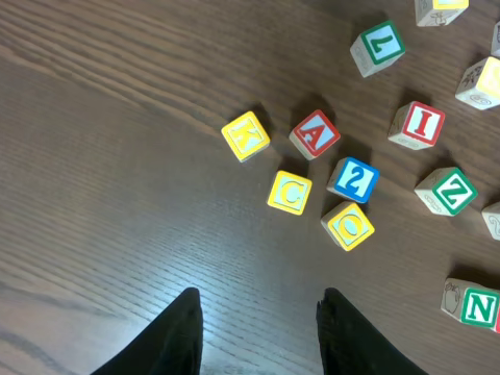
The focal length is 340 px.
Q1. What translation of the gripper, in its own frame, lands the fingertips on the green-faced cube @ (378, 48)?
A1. 3.9 in to the right, 2.1 in up, 9.0 in forward

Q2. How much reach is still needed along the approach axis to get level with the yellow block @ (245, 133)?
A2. 7.6 in

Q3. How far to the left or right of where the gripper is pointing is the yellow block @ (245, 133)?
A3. 0.4 in to the left

